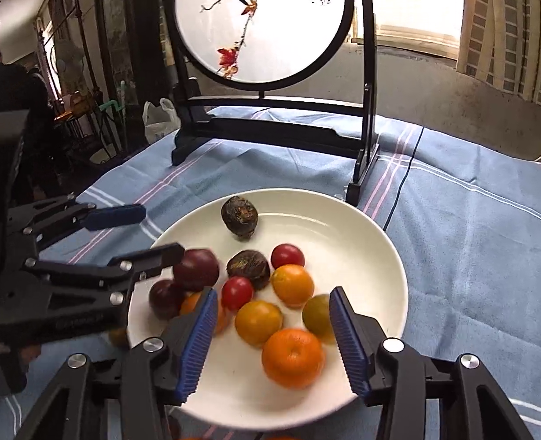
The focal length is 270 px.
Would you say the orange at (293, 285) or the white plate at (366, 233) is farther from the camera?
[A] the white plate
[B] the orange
[A]

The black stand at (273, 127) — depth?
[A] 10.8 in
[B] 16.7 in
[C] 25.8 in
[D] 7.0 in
[B]

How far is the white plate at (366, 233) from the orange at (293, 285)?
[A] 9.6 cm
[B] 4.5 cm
[A]

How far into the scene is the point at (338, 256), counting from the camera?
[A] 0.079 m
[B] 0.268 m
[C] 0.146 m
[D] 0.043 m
[B]

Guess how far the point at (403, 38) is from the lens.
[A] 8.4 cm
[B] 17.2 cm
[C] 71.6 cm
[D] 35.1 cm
[C]

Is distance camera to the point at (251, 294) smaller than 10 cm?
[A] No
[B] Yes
[A]

